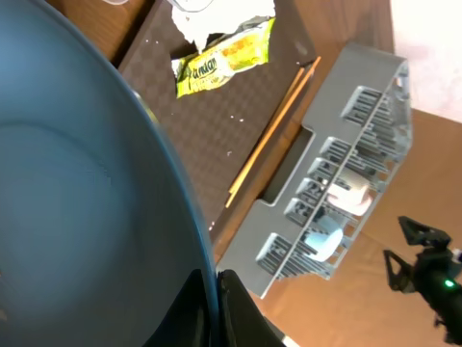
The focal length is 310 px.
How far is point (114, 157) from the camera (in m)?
0.12
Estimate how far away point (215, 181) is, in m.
0.45
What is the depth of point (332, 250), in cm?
76.5
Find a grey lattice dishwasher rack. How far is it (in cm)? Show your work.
Pixel: (355, 136)
Endpoints: (262, 296), (399, 58)
Size in pixels = sqrt((399 - 262)^2 + (296 - 58)^2) = 275 px
True size: about 45.0 cm
Distance from the camera = focal length * true size / size in pixels = 310 * 45.0 / 275 = 50.7 cm
